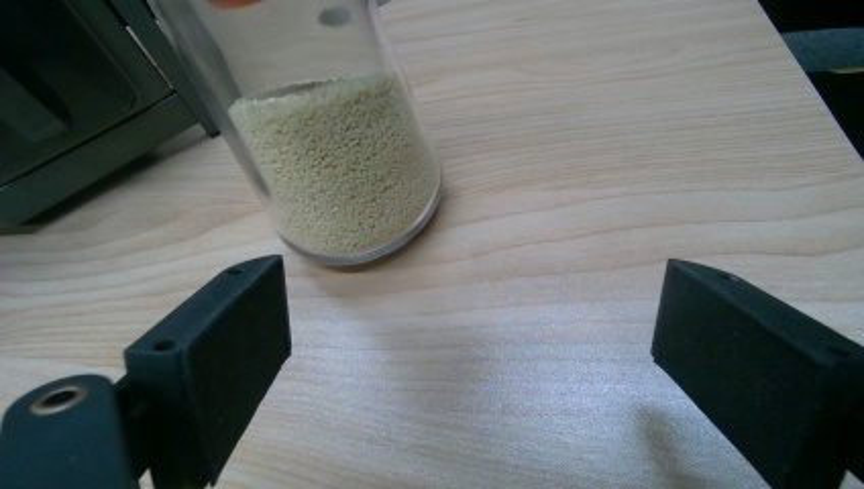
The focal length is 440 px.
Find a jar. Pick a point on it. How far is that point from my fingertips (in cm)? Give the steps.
Where the fingertips would meet: pixel (466, 270), depth ≈ 11.2 cm
Jar: pixel (290, 60), depth ≈ 11.8 cm
Ahead = object depth - fingertip depth = 11.8 - 11.2 = 0.6 cm
Right of the fingertips ≈ -4.7 cm
Down from the fingertips ≈ -5.6 cm
Distance = √(ahead² + right² + down²) = √(0.6² + (-4.7)² + (-5.6)²) = 7.3 cm
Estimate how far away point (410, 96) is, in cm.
15.1
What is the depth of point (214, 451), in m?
0.067
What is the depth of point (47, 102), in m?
0.202
